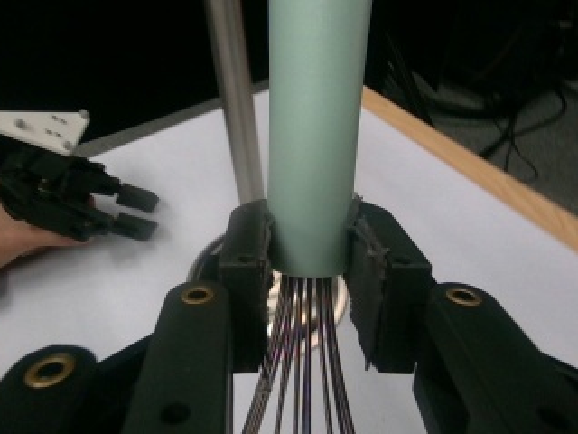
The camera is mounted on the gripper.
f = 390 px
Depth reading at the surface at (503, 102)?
155.0 cm
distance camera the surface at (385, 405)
29.1 cm
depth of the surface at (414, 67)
157.6 cm
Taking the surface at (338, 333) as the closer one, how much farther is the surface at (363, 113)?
20.7 cm
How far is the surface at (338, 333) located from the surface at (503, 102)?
154.9 cm
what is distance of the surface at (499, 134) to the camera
150.5 cm
